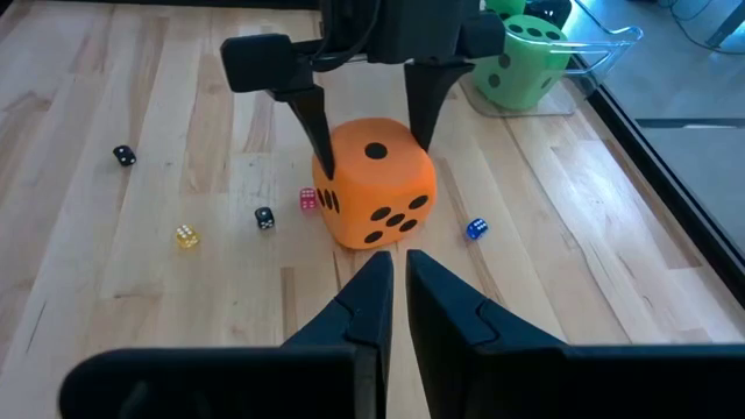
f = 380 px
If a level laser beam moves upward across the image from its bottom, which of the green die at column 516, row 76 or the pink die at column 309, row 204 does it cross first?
the pink die
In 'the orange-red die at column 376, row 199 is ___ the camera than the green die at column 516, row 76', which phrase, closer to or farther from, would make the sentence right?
closer to
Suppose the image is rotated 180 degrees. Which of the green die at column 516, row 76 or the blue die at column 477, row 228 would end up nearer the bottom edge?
the green die
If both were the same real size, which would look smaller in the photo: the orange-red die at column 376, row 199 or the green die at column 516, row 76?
the green die
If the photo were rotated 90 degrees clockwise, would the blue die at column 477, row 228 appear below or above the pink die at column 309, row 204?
below
